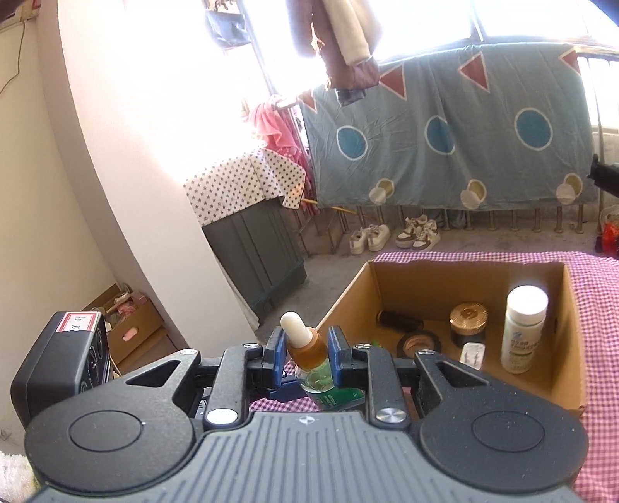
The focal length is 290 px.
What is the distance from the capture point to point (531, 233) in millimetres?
1201

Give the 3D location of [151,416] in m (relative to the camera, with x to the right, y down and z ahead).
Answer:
(-0.034, 0.034, 0.050)

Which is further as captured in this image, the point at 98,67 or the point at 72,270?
the point at 72,270

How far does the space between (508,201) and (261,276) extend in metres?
1.303

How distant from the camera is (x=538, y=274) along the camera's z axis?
0.277 metres

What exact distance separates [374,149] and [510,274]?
4.475ft

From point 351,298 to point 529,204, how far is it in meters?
1.348

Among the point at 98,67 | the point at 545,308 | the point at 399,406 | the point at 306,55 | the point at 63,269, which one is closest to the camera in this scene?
the point at 399,406

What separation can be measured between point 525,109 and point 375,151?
868mm

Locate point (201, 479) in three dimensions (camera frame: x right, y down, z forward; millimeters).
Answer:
(-18, 36, 37)

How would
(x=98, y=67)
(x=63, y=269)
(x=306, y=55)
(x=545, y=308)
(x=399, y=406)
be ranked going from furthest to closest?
(x=63, y=269), (x=306, y=55), (x=98, y=67), (x=545, y=308), (x=399, y=406)

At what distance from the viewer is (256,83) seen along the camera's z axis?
1.799 meters

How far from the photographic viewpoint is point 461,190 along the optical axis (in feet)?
4.379

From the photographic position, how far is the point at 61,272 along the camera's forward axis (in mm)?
985

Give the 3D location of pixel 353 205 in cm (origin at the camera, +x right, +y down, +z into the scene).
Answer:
(28.2, -36.8, 177.3)

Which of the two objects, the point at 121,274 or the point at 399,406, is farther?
the point at 121,274

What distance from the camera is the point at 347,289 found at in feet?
1.265

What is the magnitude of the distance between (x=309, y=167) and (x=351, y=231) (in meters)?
0.508

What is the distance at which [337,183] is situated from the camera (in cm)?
173.8

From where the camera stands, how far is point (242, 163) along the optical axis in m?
1.165

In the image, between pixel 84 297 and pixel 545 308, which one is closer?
pixel 545 308

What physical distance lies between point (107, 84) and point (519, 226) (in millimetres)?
1952

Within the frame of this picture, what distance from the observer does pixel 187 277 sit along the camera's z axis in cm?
94.9
